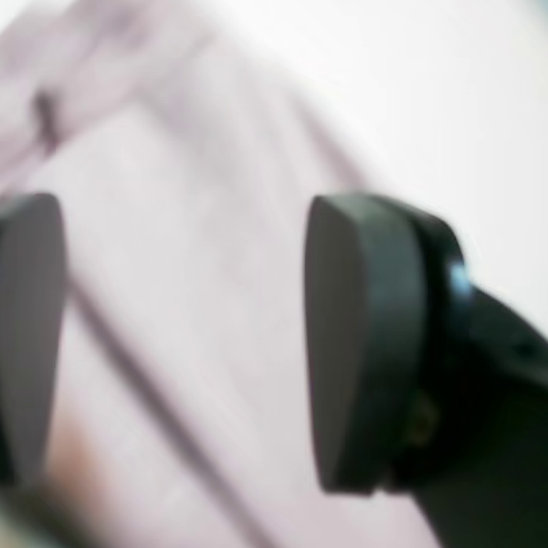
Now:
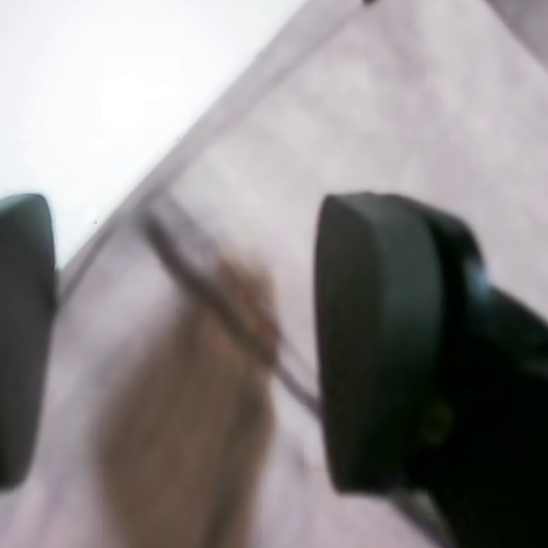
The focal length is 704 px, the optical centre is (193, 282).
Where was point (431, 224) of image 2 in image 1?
on the gripper
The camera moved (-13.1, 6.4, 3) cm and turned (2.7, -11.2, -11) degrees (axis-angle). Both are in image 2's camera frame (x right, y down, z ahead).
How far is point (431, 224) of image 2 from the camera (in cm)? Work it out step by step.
Same point in image 1: it moves with the camera, so can't triangulate
Depth ≈ 8.9 cm
